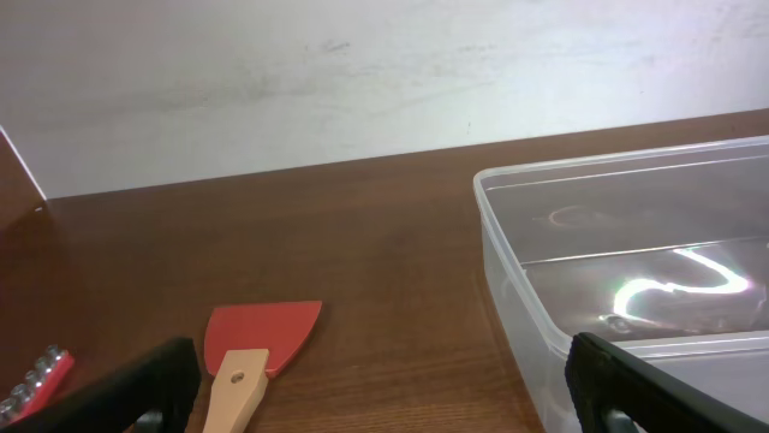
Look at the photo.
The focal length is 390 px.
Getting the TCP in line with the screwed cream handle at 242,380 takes 4 in to the left and 6 in down.
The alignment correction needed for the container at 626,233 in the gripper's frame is 9 in to the right and 4 in down.
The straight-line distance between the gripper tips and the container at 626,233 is 13 in.
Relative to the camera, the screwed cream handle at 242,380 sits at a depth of 11 in.
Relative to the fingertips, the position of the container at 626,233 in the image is higher.
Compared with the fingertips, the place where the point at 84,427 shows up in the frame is lower.
